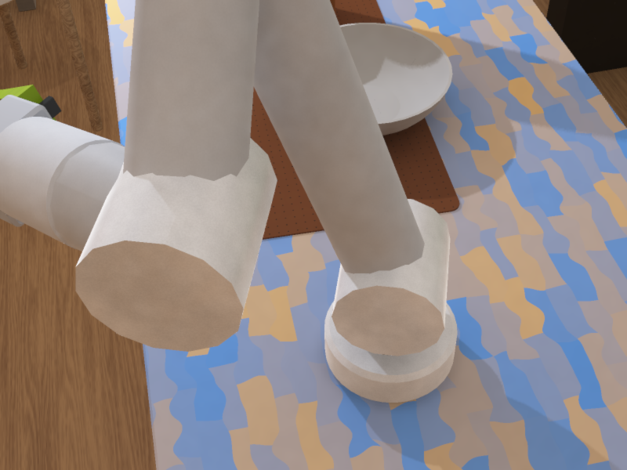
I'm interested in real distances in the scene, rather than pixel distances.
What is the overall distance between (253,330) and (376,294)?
0.168 metres

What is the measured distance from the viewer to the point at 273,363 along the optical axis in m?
0.707

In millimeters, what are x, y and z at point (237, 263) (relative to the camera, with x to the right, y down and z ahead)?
(-34, 13, 394)

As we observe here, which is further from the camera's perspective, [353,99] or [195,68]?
[353,99]

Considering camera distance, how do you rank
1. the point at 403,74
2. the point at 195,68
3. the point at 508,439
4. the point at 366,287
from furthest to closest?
the point at 403,74
the point at 508,439
the point at 366,287
the point at 195,68

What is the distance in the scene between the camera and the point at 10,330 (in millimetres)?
1820

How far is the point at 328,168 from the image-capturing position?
535 mm

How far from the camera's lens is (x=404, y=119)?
832mm

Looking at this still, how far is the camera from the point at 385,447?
2.137ft

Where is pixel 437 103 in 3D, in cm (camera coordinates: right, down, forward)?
(12.0, -12.8, 85.1)

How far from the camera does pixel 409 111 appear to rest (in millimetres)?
908

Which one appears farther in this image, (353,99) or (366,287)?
(366,287)

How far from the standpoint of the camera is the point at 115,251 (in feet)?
1.250

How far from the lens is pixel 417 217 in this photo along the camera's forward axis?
2.082ft

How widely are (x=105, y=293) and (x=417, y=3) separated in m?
0.756

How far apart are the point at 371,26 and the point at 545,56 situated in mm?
201

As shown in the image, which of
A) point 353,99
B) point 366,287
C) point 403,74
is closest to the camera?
point 353,99

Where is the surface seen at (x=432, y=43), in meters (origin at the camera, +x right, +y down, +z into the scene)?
(0.123, -0.199, 0.915)

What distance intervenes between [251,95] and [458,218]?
42.0cm

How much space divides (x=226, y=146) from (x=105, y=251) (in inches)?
2.95

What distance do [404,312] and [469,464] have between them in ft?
0.426

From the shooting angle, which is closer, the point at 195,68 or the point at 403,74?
the point at 195,68

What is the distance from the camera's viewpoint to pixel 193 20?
0.403 metres
